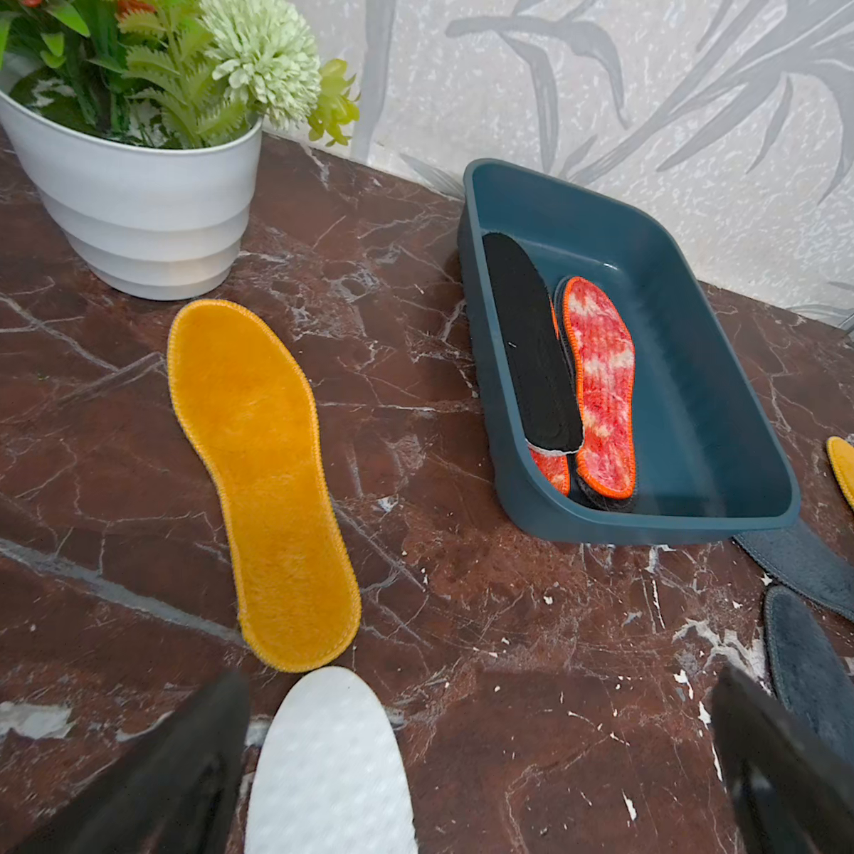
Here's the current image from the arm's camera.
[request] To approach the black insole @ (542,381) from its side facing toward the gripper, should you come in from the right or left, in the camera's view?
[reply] Left
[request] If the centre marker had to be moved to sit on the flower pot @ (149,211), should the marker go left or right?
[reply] Left
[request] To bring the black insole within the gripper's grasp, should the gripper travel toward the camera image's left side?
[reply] No
